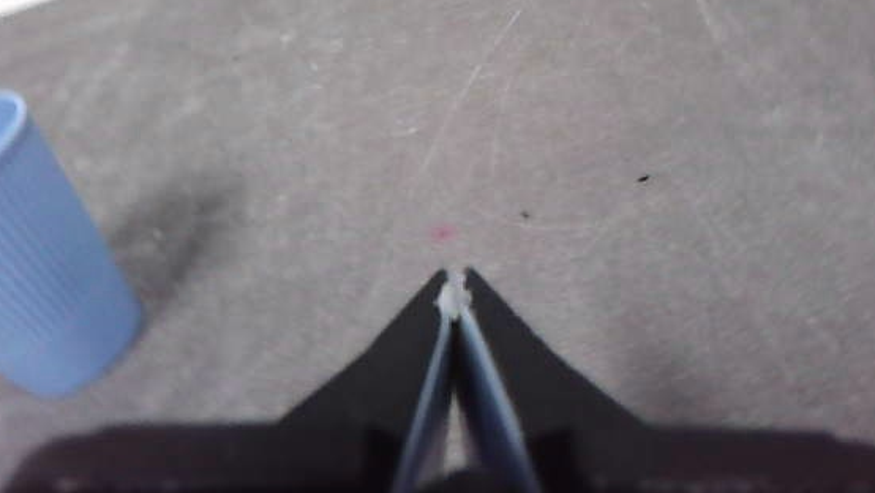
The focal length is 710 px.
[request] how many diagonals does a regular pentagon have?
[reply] Five diagonals
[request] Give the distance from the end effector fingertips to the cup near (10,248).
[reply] 19.7 cm
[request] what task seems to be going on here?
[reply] Unclear, maybe reaching for the cup
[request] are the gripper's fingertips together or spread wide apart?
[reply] The fingertips are together.
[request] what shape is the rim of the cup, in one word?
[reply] Round
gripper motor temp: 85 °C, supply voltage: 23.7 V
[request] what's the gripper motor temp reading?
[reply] 85 °C
